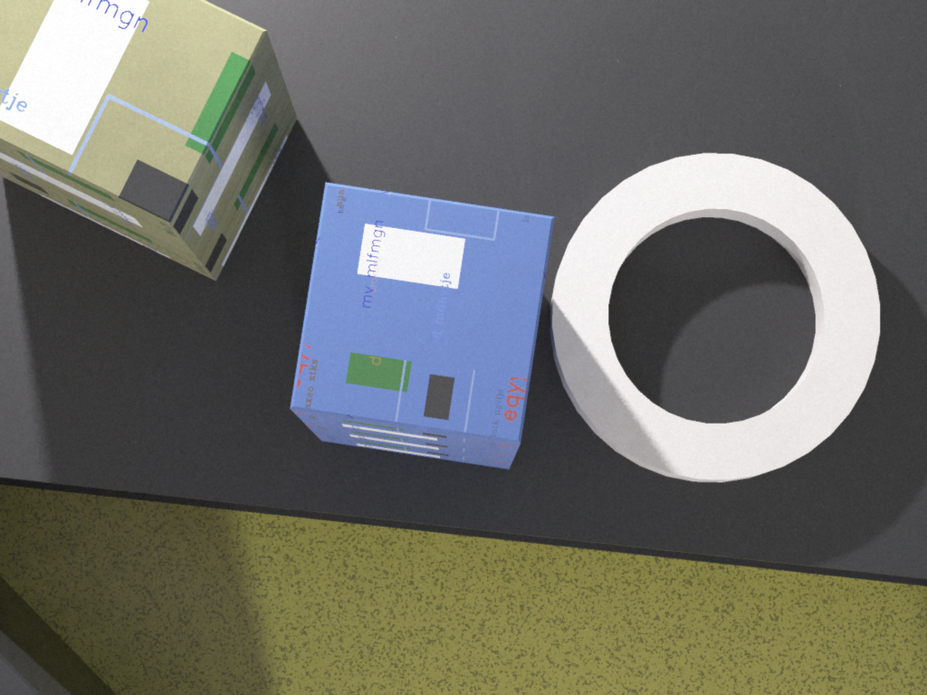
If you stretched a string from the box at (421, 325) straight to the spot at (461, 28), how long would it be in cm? approx 23.3cm
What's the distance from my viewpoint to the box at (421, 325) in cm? The camera is 84.5cm from the box at (421, 325).
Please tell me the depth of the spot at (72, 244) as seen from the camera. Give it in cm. I'd estimate 104.4cm.
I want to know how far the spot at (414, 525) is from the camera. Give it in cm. The camera is 120.2cm from the spot at (414, 525).
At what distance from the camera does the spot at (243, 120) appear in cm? It's 92.3cm away.
